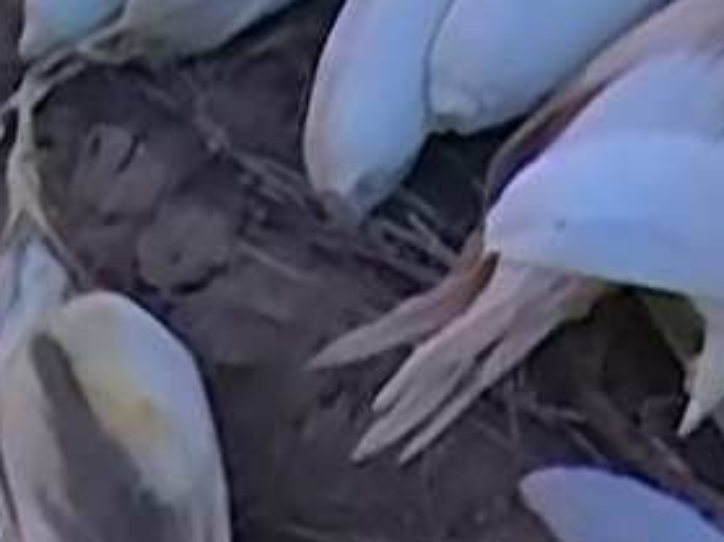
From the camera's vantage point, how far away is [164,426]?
64.2 cm

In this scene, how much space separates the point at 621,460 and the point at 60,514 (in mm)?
189

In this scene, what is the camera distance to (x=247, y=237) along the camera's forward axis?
0.72m

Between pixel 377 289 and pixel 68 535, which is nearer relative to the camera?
pixel 68 535

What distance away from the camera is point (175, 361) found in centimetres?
66.9

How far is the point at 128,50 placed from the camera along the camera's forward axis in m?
0.78

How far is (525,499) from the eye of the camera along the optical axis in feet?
2.10

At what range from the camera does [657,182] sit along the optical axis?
60.6cm

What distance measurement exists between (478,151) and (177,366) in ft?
0.49

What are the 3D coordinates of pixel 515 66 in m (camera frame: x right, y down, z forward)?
(0.059, -0.079, 0.709)

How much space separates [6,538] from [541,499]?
0.18 m

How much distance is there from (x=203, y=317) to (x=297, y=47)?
6.04 inches

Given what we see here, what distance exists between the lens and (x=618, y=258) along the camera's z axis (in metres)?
0.60

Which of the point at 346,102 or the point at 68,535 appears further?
the point at 346,102

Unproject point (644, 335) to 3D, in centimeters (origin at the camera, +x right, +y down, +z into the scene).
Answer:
(10.2, 2.4, 66.4)

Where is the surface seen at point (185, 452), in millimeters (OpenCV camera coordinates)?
(-59, 61, 639)

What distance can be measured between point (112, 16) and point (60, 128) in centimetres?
5.1

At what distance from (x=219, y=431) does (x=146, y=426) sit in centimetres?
3.7

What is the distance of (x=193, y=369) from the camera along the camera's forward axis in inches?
26.47

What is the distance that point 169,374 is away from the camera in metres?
0.66
